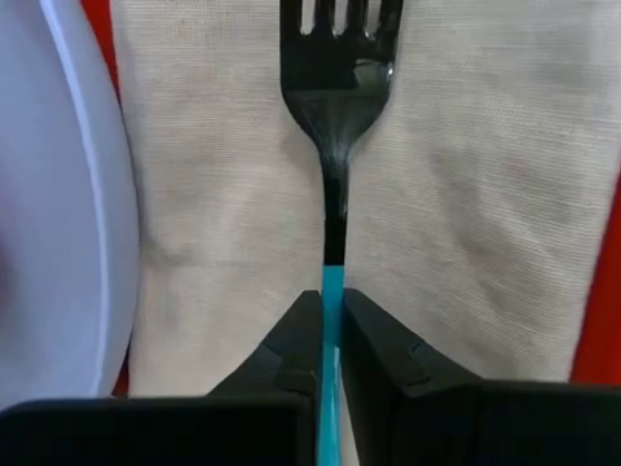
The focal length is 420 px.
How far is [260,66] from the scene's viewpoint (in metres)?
0.104

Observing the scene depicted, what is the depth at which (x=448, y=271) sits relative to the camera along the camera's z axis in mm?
95

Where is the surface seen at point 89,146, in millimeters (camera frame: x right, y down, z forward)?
(-51, -20, 94)

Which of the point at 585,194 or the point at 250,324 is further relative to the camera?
the point at 250,324

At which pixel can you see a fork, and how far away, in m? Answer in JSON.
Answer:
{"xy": [338, 78], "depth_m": 0.093}

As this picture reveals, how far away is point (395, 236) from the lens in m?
0.099

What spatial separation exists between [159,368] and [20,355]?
0.083 m

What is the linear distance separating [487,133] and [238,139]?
0.059 metres

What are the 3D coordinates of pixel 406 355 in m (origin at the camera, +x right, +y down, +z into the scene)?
(0.016, 0.020, 0.069)

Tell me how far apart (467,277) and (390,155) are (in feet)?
0.104

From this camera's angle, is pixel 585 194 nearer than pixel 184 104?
Yes

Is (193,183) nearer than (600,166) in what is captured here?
No

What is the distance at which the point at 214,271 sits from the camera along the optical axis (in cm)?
11.9

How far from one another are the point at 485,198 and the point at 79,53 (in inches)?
3.79

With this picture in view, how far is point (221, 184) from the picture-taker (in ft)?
0.368

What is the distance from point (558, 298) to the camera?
0.274 ft

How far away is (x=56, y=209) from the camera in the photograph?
0.141 m

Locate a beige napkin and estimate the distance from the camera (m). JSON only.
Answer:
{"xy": [474, 194], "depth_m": 0.089}

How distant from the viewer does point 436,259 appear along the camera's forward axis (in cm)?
9.5
